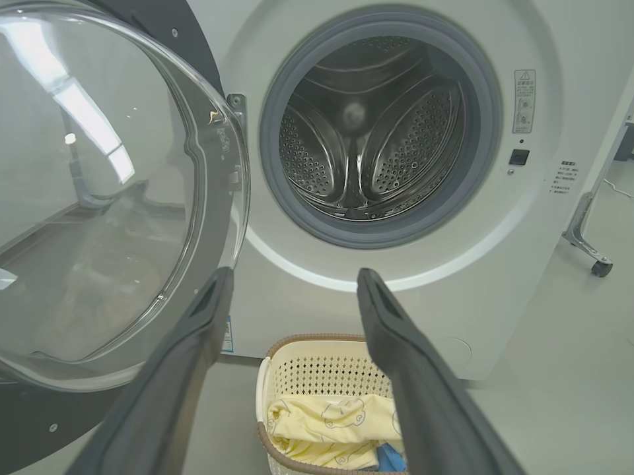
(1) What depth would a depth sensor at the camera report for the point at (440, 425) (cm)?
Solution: About 6.3 centimetres.
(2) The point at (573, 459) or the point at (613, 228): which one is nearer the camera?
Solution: The point at (573, 459).
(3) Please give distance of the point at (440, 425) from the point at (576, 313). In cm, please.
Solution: About 110.6 centimetres.
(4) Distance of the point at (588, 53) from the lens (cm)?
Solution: About 38.3 centimetres.
